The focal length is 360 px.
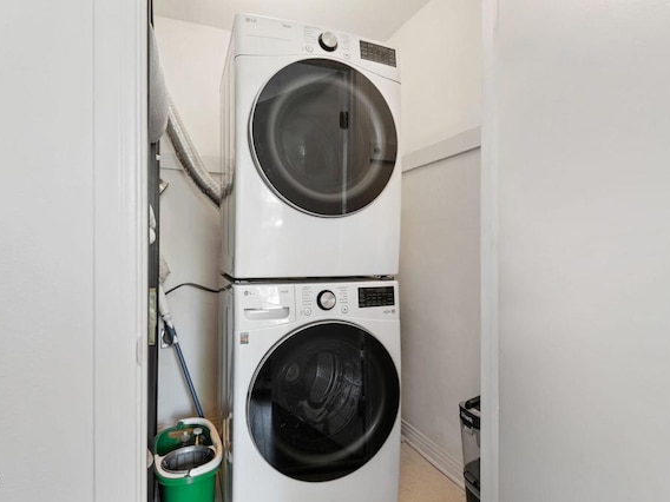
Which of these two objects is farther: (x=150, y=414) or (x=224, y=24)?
(x=224, y=24)

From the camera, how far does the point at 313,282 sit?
134cm

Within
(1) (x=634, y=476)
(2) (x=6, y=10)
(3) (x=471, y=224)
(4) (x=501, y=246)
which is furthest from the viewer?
(3) (x=471, y=224)

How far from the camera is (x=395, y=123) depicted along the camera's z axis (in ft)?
4.68

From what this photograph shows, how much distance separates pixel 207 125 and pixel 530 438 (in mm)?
2021

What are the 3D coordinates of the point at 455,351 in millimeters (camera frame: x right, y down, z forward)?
(547, 458, 1640)

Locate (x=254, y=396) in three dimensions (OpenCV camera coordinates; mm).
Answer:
(-273, 491, 1199)

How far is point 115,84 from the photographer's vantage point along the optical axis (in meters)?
0.45

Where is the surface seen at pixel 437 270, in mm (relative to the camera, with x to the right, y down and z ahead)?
(501, 97, 1780)

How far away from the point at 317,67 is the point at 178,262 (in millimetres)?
1247

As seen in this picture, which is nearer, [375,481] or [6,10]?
[6,10]

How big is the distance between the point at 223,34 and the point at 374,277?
1.68 meters

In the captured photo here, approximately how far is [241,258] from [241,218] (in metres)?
0.14

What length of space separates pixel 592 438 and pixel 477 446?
77 cm

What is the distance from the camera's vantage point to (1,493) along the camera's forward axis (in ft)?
1.33

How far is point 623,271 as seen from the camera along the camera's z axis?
500 millimetres

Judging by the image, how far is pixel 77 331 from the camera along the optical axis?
1.42ft

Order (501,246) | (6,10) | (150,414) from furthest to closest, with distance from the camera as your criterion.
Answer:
(150,414) > (501,246) > (6,10)

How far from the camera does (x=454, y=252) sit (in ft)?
5.46

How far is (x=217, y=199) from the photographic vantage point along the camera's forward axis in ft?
6.31

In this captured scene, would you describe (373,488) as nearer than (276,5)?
Yes

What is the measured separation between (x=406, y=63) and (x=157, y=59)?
152 centimetres

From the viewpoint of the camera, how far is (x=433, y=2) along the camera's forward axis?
1820mm
